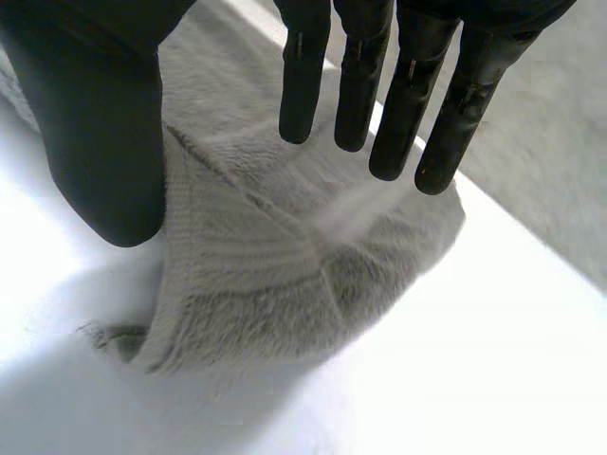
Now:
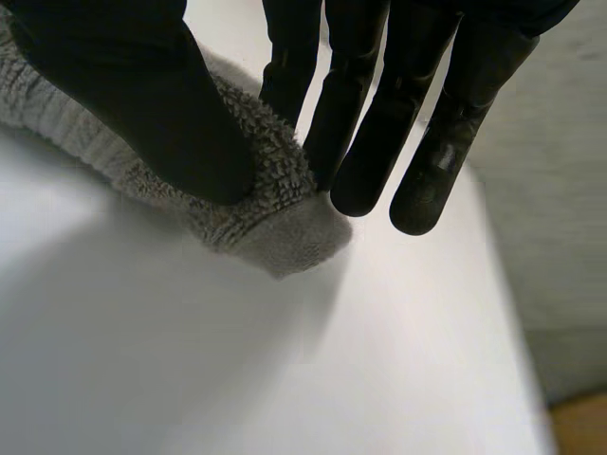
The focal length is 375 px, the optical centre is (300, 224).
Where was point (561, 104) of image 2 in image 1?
out of view
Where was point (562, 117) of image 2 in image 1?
out of view
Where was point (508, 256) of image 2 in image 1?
out of view
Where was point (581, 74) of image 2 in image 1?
out of view
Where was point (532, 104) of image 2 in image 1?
out of view
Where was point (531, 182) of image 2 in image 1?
out of view
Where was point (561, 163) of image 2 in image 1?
out of view
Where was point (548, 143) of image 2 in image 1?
out of view
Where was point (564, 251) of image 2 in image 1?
out of view
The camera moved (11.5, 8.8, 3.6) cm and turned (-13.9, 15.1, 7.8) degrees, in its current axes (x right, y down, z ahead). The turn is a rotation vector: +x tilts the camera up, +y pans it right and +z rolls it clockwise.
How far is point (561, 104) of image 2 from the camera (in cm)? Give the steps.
Match in image 1: out of view, so can't triangulate
Estimated depth ≈ 54.6 cm
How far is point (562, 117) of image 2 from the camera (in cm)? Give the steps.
Match in image 1: out of view, so can't triangulate
Estimated depth ≈ 55.3 cm
